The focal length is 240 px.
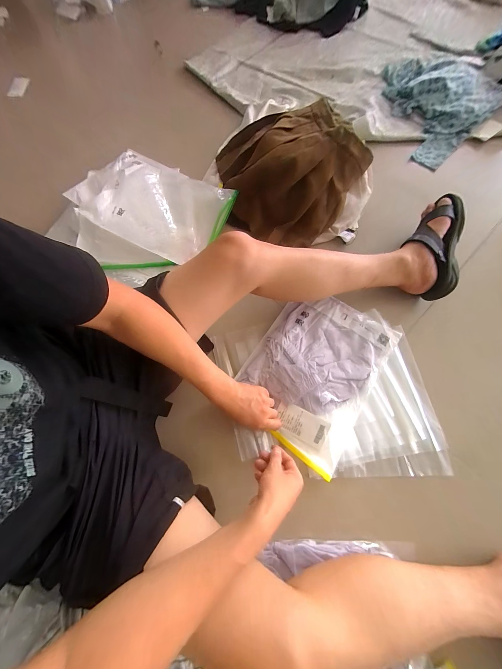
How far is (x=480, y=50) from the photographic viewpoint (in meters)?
1.109

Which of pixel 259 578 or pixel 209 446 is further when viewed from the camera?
pixel 209 446

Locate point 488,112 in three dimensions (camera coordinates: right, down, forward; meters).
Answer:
(0.891, -0.835, 0.892)

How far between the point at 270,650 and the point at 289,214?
83.2cm

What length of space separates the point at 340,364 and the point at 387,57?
4.881 feet

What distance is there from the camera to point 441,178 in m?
0.842

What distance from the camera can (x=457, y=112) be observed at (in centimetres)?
87.3

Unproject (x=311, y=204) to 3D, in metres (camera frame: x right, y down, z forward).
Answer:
(0.166, -0.361, 0.657)

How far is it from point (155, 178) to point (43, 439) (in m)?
0.739

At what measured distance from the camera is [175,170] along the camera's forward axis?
0.777 meters

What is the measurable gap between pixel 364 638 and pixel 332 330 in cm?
51.9

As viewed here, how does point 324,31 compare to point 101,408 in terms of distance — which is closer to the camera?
point 101,408

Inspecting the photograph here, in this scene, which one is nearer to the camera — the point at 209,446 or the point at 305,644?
the point at 305,644

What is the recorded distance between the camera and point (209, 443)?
54.3cm

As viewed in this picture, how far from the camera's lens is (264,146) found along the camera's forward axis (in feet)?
2.343

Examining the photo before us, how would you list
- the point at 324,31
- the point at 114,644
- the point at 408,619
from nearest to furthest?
the point at 114,644 → the point at 408,619 → the point at 324,31

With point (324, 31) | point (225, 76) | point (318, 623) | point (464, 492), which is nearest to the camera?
point (318, 623)

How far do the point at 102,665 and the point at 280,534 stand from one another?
0.334 metres

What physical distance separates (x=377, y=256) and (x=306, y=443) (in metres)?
0.486

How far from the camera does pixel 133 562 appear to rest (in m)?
0.346

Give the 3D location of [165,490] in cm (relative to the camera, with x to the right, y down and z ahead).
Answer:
(-14.8, 27.0, 40.9)

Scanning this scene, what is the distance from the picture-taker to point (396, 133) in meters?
0.882

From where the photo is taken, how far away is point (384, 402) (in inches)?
22.35
